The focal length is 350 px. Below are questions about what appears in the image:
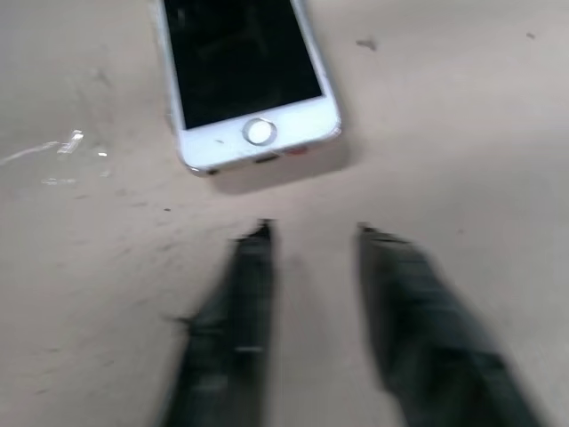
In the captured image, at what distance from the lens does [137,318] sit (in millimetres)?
116

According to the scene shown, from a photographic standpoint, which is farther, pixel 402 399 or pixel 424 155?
pixel 424 155

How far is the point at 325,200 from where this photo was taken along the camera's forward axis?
4.81 inches

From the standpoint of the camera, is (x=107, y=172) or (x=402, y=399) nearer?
(x=402, y=399)

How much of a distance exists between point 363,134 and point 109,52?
0.108 meters

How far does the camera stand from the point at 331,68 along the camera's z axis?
138 mm

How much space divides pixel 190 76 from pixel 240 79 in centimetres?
1.8

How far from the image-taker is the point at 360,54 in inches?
5.46

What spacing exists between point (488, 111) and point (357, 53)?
54mm

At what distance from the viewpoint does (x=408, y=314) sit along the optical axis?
6.6cm

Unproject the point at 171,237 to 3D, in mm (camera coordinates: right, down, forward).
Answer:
(-38, 9, 124)

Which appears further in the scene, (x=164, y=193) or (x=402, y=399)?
(x=164, y=193)

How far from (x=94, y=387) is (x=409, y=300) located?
0.101m

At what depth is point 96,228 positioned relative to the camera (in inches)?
4.98

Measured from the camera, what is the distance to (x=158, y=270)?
0.121m

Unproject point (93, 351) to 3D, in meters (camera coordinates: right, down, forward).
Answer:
(-0.061, 0.046, 0.113)

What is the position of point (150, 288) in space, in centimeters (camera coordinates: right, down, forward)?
(-4.4, 2.6, 11.9)

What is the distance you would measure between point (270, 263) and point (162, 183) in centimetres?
6.6

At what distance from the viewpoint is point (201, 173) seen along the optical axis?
12.0 centimetres

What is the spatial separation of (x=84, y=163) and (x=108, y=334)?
0.064 m

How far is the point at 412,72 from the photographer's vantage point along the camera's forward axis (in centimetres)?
13.5
